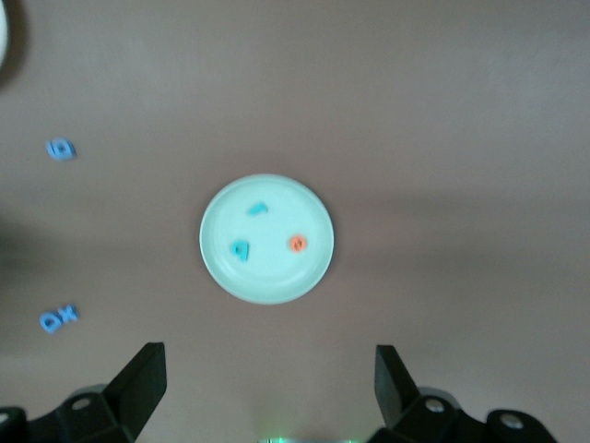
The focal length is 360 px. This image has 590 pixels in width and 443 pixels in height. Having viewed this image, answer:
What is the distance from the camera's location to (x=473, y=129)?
0.512m

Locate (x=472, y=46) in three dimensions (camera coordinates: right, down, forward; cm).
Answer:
(23.8, -23.9, 48.0)

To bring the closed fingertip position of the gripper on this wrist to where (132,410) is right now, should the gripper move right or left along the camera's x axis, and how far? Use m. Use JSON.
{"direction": "left", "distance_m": 0.045}

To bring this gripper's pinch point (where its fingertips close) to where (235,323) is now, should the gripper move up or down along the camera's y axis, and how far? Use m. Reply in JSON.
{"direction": "down", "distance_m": 0.109}

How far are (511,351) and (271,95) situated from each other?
586 millimetres

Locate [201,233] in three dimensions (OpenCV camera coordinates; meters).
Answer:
(-0.141, 0.016, 0.524)

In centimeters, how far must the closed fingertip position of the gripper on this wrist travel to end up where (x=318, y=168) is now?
39.1

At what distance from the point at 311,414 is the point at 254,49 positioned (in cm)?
61.9

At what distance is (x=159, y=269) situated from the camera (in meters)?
0.571

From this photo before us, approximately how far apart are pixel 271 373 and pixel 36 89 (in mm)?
568

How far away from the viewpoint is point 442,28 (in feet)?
1.554

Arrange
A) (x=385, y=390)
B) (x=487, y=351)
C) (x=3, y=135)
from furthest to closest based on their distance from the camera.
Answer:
(x=487, y=351) → (x=3, y=135) → (x=385, y=390)

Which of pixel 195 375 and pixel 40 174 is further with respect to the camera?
pixel 195 375

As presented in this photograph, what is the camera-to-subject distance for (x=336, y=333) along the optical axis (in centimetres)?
60.6

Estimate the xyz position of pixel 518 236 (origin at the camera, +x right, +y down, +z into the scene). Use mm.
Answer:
(349, 22, 558)

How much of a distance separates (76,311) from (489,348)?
707 millimetres

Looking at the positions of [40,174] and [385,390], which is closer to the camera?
[385,390]

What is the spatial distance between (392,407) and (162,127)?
0.490m

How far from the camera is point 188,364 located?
24.49 inches

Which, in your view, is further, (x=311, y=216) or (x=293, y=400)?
(x=293, y=400)

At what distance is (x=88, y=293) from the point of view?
58.2cm

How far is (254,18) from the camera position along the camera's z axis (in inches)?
18.48

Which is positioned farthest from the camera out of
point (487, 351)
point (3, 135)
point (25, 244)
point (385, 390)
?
point (487, 351)

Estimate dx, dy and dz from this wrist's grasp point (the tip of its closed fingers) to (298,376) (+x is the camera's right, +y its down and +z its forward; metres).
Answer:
(0.012, 0.211, 0.466)

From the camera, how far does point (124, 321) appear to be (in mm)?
598

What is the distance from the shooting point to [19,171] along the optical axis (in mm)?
525

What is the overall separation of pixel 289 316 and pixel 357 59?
1.330ft
